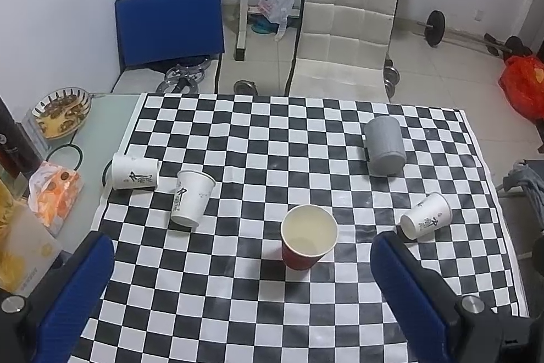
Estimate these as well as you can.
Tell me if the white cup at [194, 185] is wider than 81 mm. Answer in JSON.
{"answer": false}
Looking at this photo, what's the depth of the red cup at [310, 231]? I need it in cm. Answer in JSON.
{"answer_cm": 51.8}
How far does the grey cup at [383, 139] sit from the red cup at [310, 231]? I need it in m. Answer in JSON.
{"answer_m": 0.284}
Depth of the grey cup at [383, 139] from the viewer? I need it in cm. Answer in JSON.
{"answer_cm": 67.1}
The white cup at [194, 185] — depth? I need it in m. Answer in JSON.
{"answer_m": 0.613}
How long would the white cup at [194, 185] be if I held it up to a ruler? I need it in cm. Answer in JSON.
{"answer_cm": 10.6}
